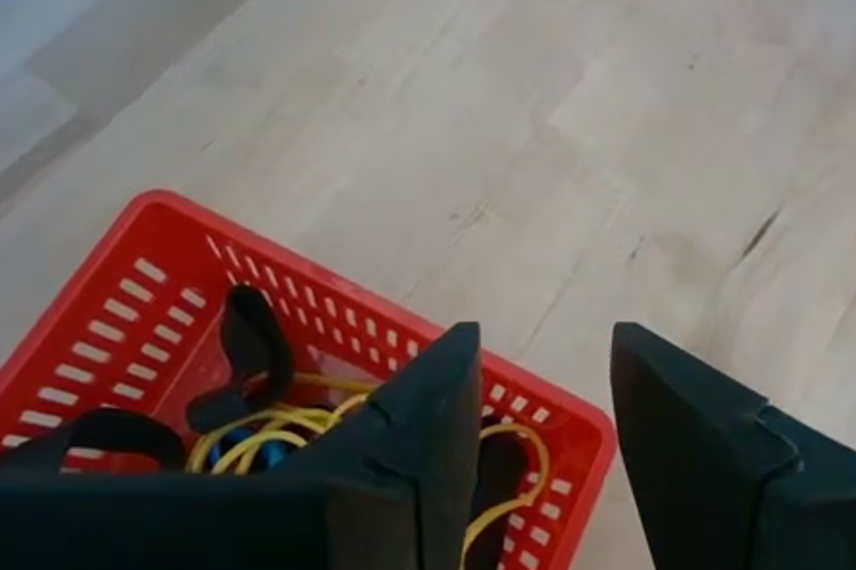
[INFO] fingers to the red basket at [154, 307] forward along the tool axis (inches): 3.2
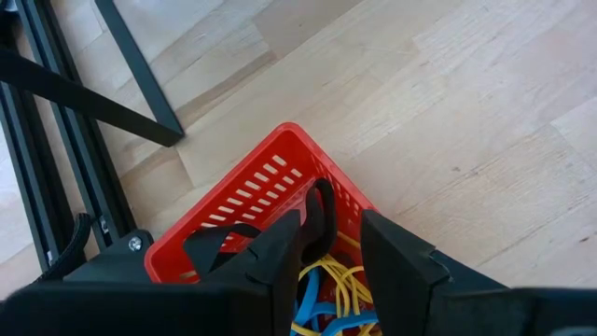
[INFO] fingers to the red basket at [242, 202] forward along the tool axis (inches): 2.6
